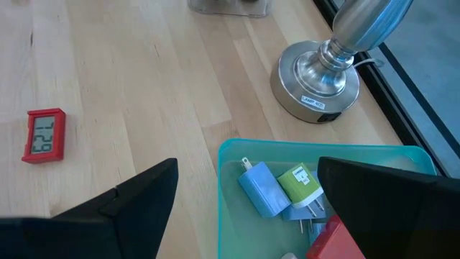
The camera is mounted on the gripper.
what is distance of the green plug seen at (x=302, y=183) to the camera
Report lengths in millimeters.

246 mm

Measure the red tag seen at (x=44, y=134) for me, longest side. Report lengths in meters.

0.064 m

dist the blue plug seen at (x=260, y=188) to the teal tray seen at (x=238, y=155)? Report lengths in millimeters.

54 mm

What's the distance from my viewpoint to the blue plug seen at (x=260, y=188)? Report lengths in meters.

0.254 m

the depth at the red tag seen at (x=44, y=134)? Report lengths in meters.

0.274 m

